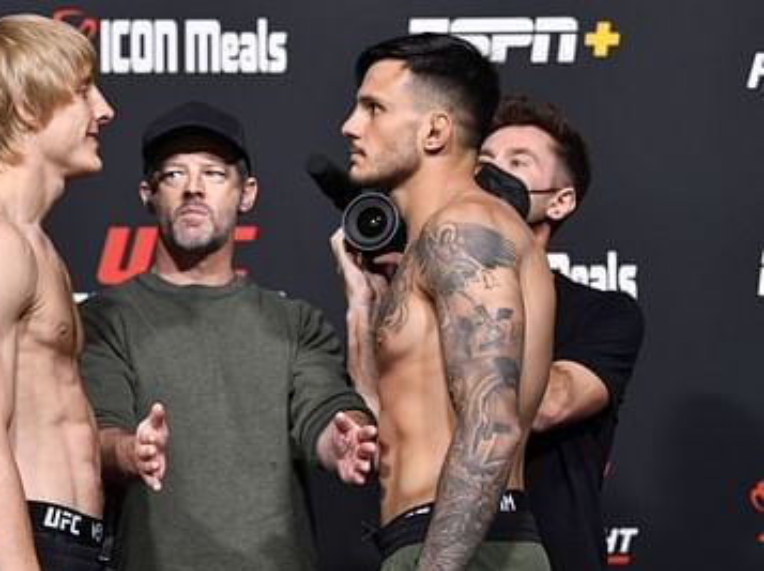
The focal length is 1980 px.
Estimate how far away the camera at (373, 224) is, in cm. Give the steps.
Edge pixels: (373, 191), (373, 258)
True span ≈ 9.4 cm
Span in pixels = 258 − 191 = 67 px
Distance = focal length × true span / span in pixels = 1980 × 9.4 / 67 = 277.8 cm
